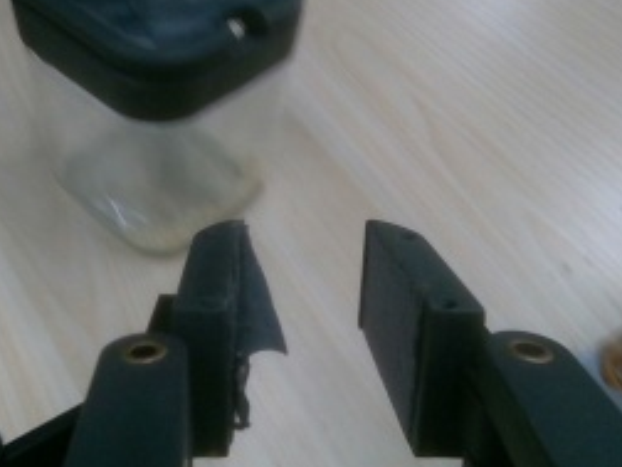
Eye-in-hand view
> I want to know how far the jar @ (151,92) is from the camera. Report lengths in cm. A rough figure will do.
13
> Camera distance of the spot at (482,147), in cm? A rough figure will do.
28
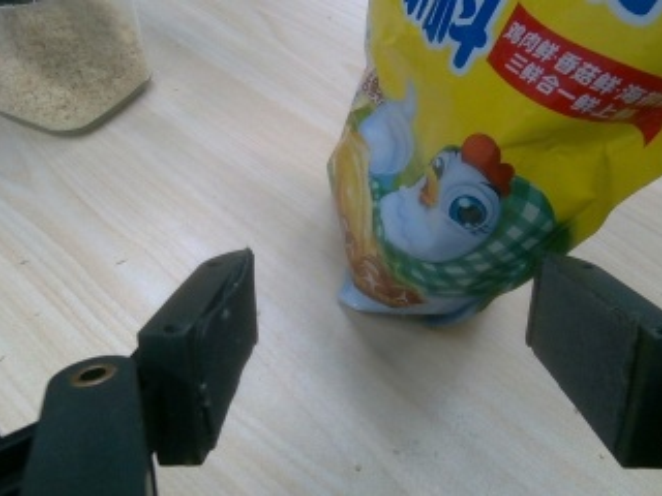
> I want to know how far the spot at (160,280) is from the camera. Report lengths in cm. A rough figure will do.
19
> Camera distance of the spot at (660,255), in cm? A rough figure will do.
21
